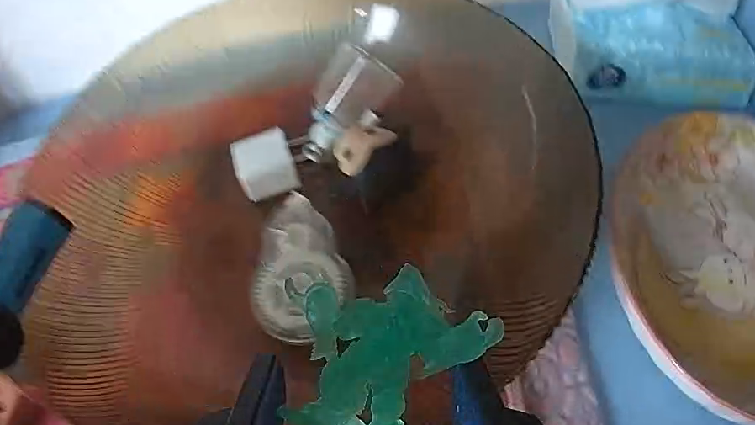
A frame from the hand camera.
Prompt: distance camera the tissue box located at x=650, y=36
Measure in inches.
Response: 10.4

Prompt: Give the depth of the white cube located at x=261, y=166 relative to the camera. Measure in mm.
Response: 270

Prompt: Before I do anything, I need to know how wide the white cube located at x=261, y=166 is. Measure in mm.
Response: 32

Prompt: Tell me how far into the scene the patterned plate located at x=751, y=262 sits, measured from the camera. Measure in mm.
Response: 226

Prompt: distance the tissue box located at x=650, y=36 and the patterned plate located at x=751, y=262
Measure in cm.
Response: 14.7

